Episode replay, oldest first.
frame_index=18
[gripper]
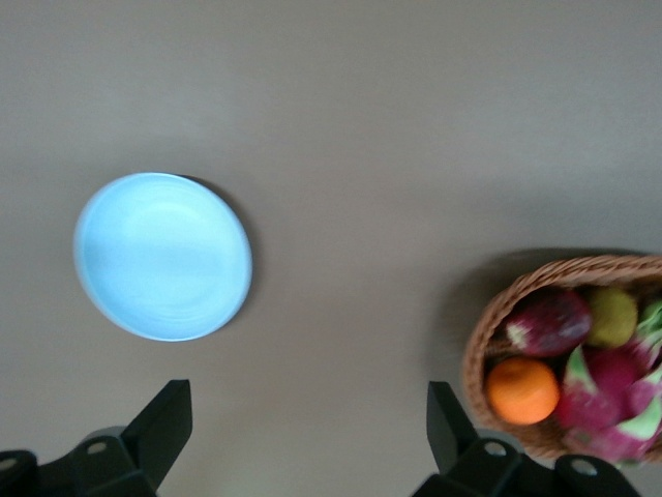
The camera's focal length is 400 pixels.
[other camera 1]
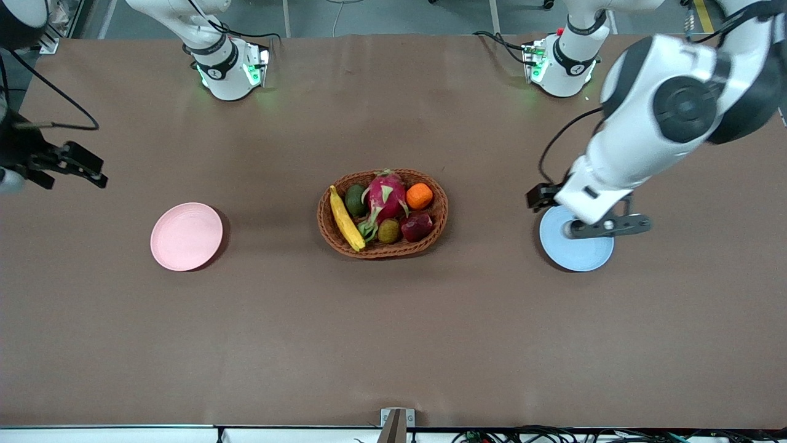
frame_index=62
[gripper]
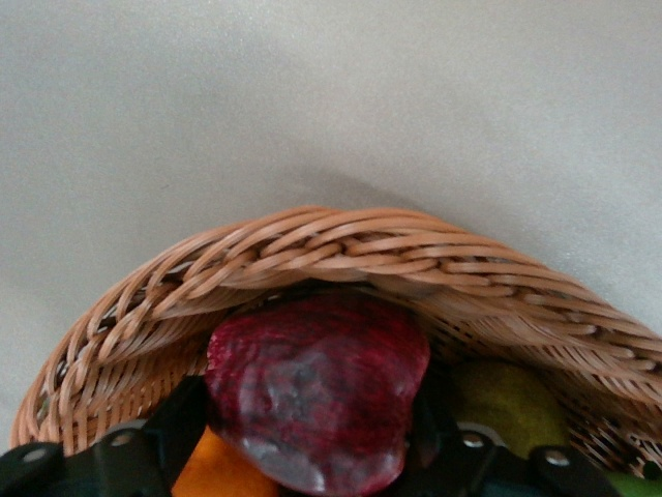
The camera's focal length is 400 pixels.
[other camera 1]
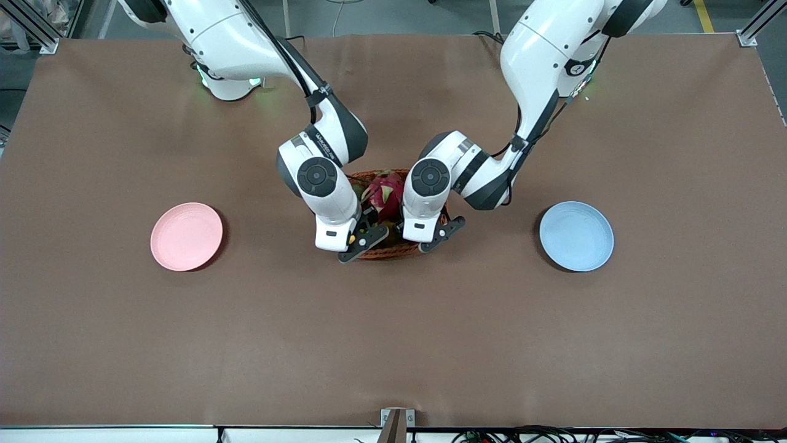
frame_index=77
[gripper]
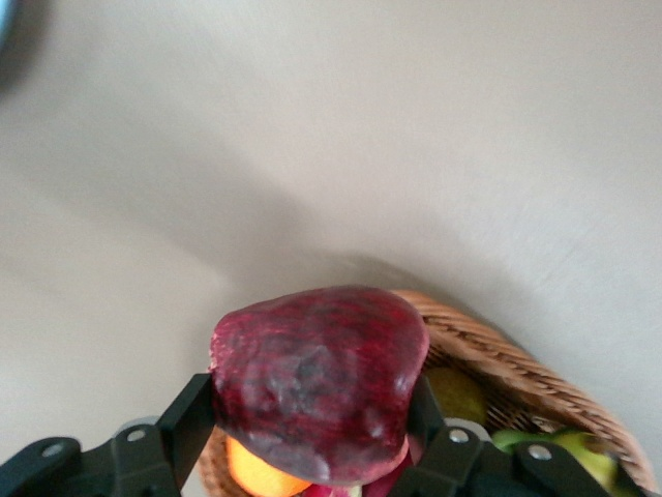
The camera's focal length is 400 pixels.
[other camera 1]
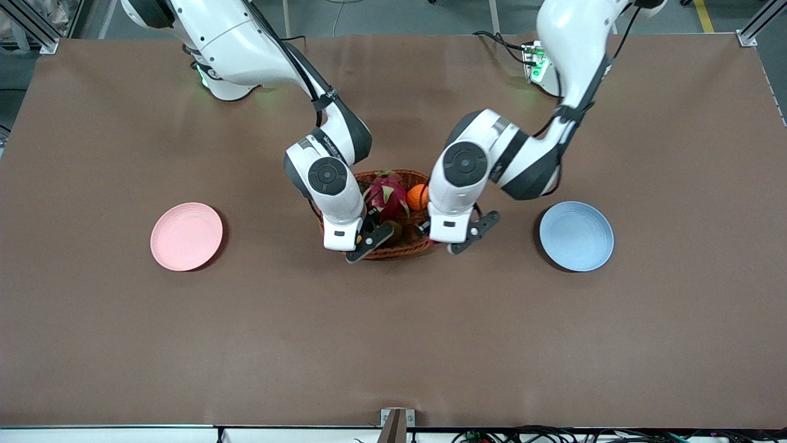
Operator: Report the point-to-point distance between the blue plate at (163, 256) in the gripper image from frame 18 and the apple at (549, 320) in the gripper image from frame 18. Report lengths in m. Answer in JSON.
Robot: {"estimate_m": 0.428}
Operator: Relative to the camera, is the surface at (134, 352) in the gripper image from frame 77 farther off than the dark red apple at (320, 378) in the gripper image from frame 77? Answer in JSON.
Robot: {"estimate": true}
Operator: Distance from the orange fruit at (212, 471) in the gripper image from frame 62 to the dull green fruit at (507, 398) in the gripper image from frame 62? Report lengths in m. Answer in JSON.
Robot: {"estimate_m": 0.112}
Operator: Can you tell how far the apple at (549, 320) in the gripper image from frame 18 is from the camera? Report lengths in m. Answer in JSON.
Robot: {"estimate_m": 0.401}
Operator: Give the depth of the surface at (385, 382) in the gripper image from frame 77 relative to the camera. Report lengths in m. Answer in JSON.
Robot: {"estimate_m": 0.127}
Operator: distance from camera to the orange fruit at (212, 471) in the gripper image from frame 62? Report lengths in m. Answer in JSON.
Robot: {"estimate_m": 0.147}
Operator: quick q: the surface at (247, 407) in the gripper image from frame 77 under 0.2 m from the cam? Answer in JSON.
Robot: {"estimate": true}
